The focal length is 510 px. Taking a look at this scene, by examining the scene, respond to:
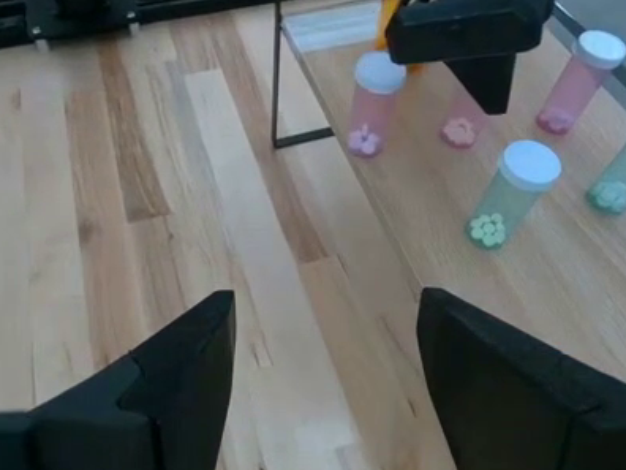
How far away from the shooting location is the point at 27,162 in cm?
48.1

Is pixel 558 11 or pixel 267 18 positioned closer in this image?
pixel 267 18

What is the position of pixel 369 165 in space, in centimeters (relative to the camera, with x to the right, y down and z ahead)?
(3.4, -4.3, 31.8)

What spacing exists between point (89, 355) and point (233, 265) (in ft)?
0.439

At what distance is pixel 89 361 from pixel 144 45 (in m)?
0.382

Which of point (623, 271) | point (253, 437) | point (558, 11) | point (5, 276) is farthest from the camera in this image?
point (558, 11)

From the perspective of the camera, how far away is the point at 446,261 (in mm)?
284

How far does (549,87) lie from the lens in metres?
0.369

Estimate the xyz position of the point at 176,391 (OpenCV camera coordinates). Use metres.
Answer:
(-0.018, 0.020, 0.065)

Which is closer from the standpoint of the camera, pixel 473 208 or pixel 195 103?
pixel 473 208

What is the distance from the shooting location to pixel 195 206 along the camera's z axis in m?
0.467

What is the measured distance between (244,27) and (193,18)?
66mm

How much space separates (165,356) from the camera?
7.3 centimetres

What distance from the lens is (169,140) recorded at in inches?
20.08

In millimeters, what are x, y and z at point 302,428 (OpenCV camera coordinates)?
(-8, 138, 371)

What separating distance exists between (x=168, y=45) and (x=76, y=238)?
275 millimetres

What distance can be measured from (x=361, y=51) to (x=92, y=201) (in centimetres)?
27.5

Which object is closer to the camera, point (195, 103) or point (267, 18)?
point (195, 103)

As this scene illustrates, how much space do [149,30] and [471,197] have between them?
0.471 m

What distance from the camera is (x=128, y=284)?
42.0cm

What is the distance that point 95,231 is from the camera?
0.445m

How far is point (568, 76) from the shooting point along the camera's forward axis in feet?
1.031

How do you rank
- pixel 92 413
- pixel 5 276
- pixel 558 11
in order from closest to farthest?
pixel 92 413, pixel 5 276, pixel 558 11
